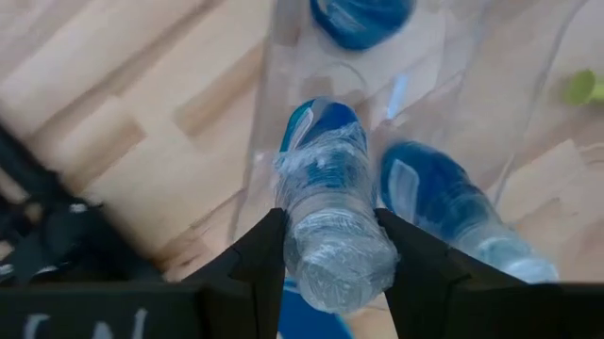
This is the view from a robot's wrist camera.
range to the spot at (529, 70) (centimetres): 26.2
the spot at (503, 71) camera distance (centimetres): 26.3
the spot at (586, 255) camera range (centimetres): 30.7
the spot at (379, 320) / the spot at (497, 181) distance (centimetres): 18.9
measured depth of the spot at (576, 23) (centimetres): 25.2
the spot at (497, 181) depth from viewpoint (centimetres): 28.8
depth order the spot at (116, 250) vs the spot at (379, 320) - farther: spot at (379, 320)
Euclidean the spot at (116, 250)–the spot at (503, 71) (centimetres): 38.8
